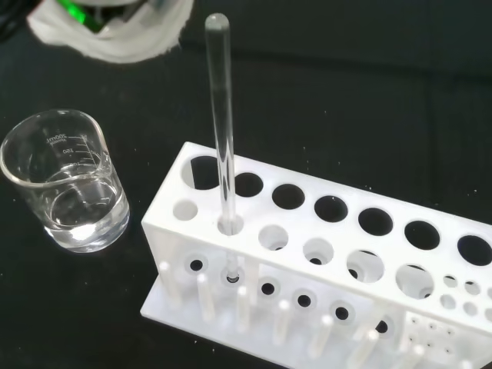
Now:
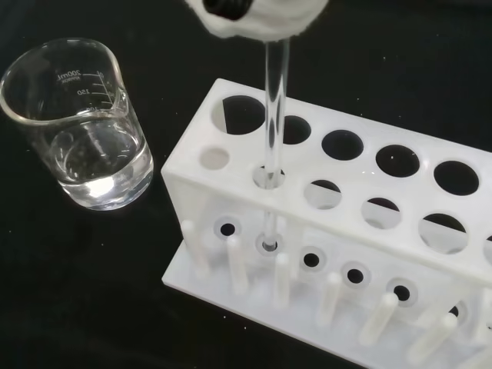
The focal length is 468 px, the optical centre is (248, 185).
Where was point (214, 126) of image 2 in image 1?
[183, 183]
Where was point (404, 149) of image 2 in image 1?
[336, 199]
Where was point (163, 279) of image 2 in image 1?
[141, 311]
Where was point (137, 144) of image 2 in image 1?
[116, 194]
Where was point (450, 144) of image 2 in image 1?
[370, 194]
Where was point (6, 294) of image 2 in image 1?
[1, 331]
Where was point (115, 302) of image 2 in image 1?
[99, 333]
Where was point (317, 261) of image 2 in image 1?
[273, 289]
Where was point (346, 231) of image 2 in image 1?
[292, 267]
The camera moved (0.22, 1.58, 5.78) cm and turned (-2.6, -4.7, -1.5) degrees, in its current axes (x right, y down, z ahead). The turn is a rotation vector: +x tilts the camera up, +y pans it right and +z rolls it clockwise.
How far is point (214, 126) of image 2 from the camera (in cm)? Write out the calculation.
Match in image 1: (183, 183)
Lens distortion: small
Corrected for the turn = (183, 183) rotated by (2.6, 4.7, 1.5) degrees = (222, 161)
Disparity in y = 161 − 126 = 35 px
Pixels from centre = 161 − 185 = -24 px
Depth = (focal length × move down − pixels from centre × move ahead) / disparity = (468 × 1.58 − (-24) × 5.78) / 35 = (739.44 − (-138.72)) / 35 = 878.16 / 35 = 25.1 cm
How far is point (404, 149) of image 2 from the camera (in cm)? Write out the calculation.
Match in image 1: (336, 199)
Lens distortion: small
Corrected for the turn = (336, 199) rotated by (2.6, 4.7, 1.5) degrees = (376, 181)
Disparity in y = 181 − 149 = 32 px
Pixels from centre = 181 − 185 = -4 px
Depth = (focal length × move down − pixels from centre × move ahead) / disparity = (468 × 1.58 − (-4) × 5.78) / 32 = (739.44 − (-23.12)) / 32 = 762.56 / 32 = 23.8 cm
